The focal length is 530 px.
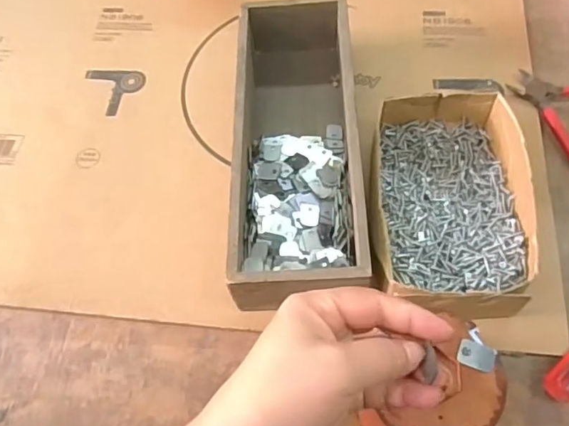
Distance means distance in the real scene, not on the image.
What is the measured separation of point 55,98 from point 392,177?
343mm

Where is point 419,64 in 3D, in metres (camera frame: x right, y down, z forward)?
(0.133, -0.147, 0.523)

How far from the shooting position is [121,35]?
57.3 centimetres

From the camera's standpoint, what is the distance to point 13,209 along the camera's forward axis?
47.3 cm

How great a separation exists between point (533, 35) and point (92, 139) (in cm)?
45.7

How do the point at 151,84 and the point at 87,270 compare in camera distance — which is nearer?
the point at 87,270

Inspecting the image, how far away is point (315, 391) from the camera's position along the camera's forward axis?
8.58 inches

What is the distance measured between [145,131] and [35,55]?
0.555ft

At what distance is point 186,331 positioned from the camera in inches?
16.58

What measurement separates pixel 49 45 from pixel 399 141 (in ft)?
1.268

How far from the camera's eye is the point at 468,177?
0.438 metres

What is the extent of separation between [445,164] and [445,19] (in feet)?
0.607

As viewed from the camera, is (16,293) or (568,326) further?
(16,293)

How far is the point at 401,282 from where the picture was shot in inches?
14.38

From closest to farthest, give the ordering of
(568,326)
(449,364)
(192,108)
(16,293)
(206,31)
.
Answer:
(449,364)
(568,326)
(16,293)
(192,108)
(206,31)

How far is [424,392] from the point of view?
0.817ft

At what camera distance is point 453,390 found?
292mm

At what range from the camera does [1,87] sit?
544mm

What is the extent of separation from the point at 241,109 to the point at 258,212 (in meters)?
0.086

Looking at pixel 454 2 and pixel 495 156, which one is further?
pixel 454 2

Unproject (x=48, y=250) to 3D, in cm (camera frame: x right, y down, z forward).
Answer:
(-20.1, 3.2, 44.9)

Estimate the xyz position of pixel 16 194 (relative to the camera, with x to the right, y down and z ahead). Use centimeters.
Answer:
(-24.4, -1.7, 48.1)

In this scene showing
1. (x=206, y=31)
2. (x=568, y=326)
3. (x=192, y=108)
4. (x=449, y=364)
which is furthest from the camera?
(x=206, y=31)
